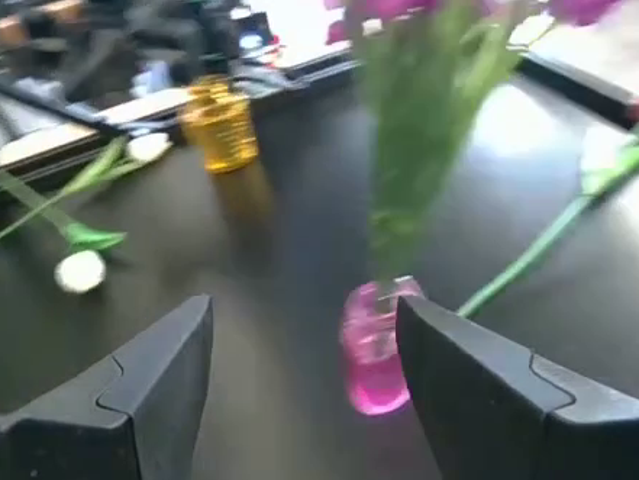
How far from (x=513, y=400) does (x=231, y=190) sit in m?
0.50

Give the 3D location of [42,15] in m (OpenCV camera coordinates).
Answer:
(-0.273, -0.222, 0.437)

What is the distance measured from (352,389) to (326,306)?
0.261ft

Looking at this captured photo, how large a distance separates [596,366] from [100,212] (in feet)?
1.70

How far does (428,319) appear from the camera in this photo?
9.2cm

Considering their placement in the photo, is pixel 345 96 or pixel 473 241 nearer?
pixel 473 241

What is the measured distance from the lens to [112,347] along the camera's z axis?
0.40 m

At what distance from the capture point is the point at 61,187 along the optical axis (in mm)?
612

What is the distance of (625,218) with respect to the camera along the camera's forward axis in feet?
1.38

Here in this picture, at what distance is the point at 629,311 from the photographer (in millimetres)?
355

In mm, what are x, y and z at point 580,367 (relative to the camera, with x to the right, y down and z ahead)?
(172, 85, 330)

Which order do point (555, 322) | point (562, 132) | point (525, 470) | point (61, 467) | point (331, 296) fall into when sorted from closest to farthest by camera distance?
point (61, 467) < point (525, 470) < point (555, 322) < point (331, 296) < point (562, 132)

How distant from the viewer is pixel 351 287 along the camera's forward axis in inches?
16.23

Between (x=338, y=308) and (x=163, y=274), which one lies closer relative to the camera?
(x=338, y=308)

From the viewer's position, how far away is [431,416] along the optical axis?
0.09 metres

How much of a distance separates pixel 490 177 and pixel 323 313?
22.5cm

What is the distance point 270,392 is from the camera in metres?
0.35

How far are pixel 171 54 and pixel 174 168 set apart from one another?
18.6 centimetres

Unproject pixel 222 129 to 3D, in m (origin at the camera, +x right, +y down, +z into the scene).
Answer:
(-0.112, -0.126, 0.533)

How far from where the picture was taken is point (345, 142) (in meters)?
0.58

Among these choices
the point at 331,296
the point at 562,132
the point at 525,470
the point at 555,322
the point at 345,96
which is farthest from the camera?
the point at 345,96

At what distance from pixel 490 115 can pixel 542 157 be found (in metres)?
0.10

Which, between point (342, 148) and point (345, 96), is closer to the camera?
point (342, 148)
